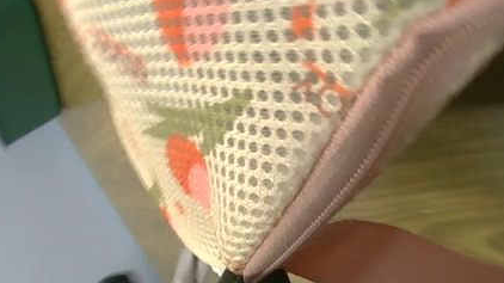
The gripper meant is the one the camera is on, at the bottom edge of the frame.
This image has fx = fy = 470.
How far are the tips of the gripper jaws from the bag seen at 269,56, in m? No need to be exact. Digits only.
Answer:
0.07
